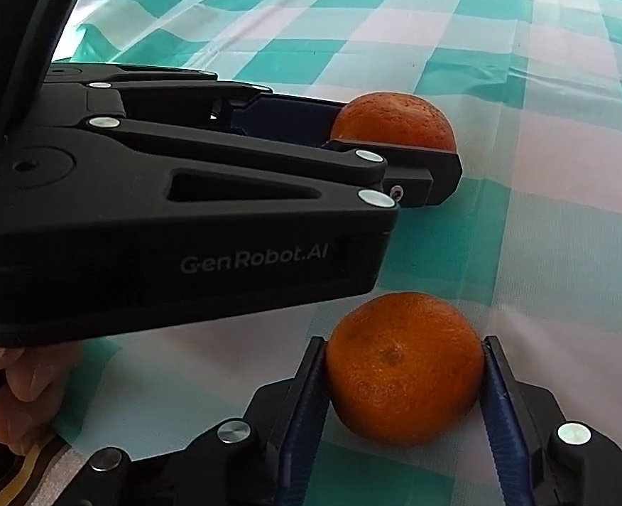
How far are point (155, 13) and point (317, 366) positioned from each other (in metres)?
0.402

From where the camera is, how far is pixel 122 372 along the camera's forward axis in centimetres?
14.1

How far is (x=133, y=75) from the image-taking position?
0.409 ft

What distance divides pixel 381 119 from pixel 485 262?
0.060m

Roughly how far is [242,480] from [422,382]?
4.5 cm

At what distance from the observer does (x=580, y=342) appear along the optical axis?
116 mm

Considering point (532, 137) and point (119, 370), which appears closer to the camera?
point (119, 370)

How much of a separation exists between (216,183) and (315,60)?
0.671ft

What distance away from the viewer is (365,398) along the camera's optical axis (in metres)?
0.096

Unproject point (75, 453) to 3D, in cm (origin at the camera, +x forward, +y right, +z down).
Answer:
(11.8, -8.0, 6.3)

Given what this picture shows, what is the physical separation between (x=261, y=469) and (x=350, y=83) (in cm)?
20.1

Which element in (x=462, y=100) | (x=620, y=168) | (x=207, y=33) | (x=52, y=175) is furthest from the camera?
(x=207, y=33)

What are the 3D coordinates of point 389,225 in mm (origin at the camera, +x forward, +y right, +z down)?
(78, 14, -5)

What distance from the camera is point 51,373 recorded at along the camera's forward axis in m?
0.109

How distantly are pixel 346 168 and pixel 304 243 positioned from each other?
2.7 centimetres

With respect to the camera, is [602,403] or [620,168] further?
[620,168]

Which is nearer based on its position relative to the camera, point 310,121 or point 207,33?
point 310,121

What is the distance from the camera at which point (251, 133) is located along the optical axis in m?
0.151

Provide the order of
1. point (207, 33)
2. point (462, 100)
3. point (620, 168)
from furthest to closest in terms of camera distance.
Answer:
point (207, 33)
point (462, 100)
point (620, 168)

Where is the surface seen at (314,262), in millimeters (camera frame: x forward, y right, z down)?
(75, 1, 2)

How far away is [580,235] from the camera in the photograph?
139 mm

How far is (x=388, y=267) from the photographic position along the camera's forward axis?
0.486ft

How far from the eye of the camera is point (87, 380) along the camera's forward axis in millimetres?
138
